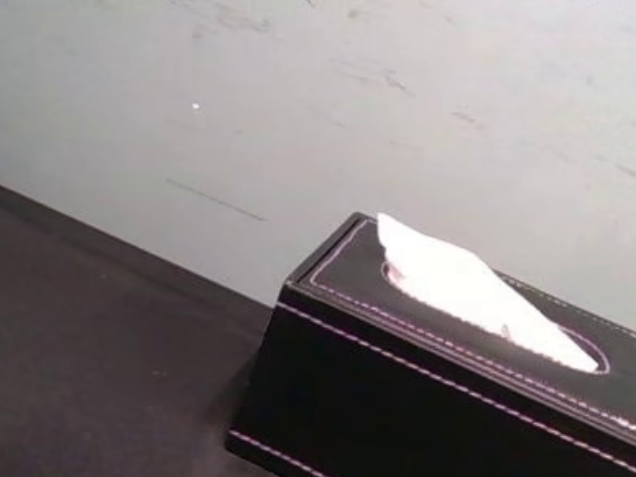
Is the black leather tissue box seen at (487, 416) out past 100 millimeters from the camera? Yes
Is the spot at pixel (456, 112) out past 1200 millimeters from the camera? No
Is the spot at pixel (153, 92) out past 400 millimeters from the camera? Yes
